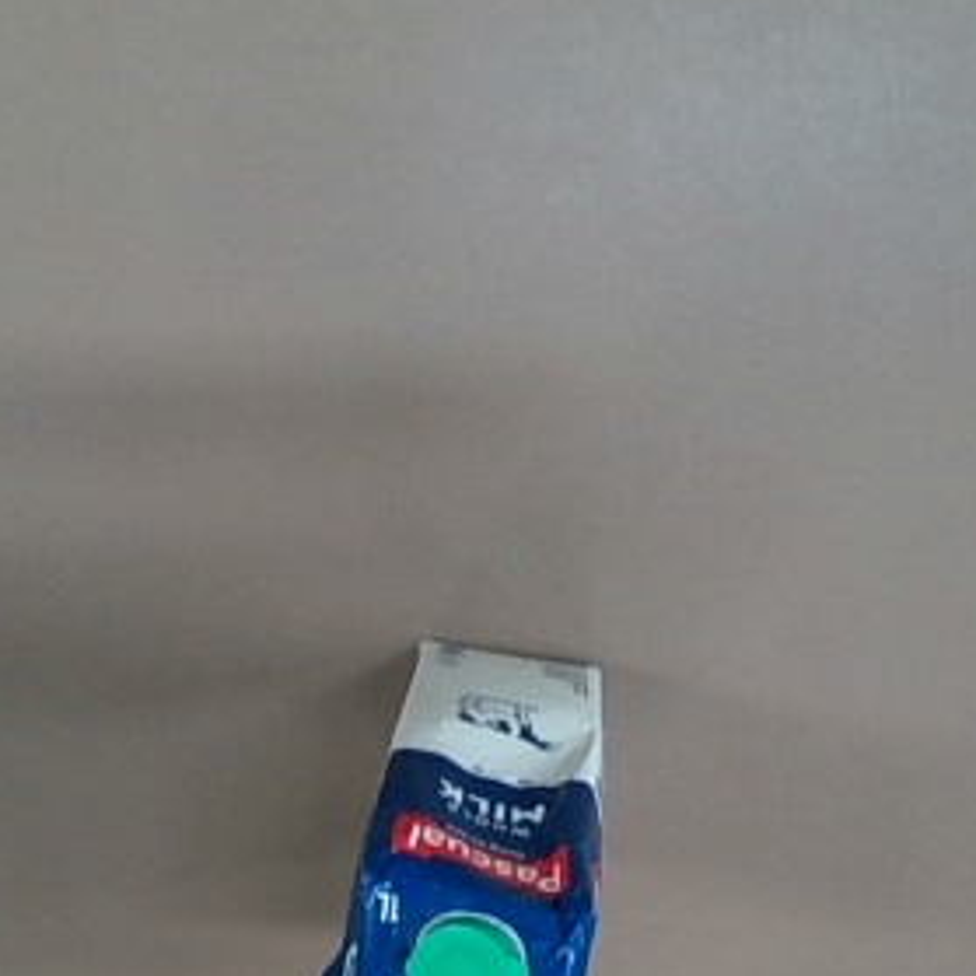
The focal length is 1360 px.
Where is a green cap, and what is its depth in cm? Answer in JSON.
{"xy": [470, 963], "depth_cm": 37.5}
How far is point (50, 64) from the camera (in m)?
0.501
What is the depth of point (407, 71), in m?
0.499
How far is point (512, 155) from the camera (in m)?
0.507
